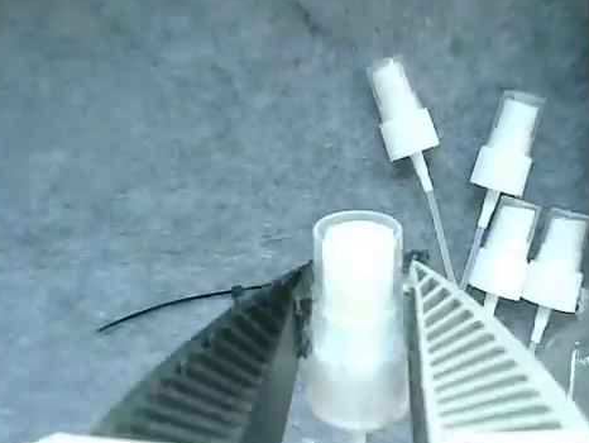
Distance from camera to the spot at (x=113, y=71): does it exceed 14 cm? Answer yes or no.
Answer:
yes
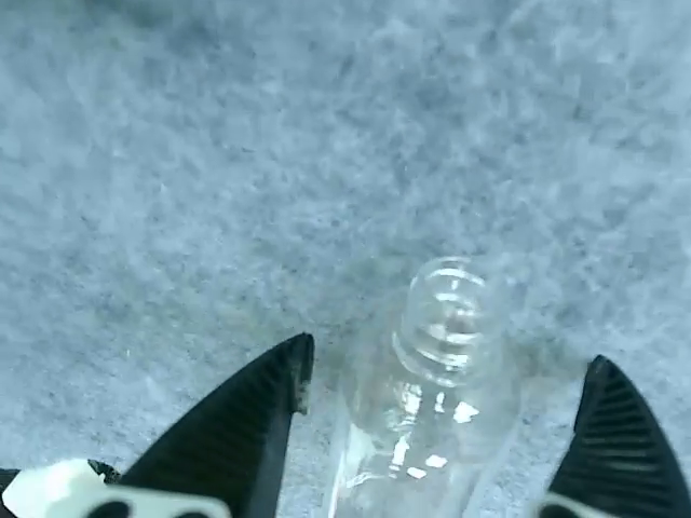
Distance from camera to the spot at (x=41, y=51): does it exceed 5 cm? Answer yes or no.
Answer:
yes
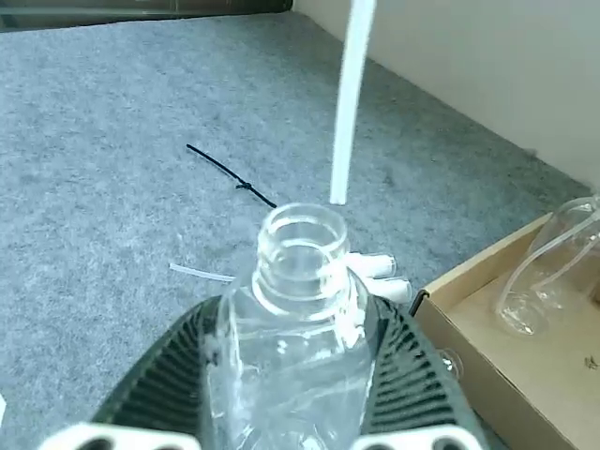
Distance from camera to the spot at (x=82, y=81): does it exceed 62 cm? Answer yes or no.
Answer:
no
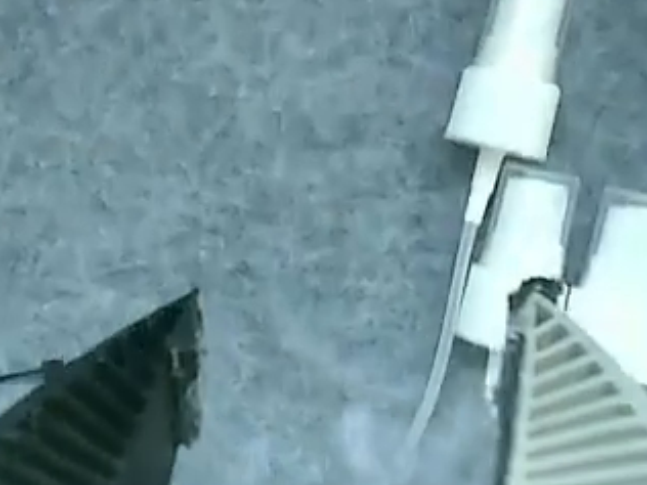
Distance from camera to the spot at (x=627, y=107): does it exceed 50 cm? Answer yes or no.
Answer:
no
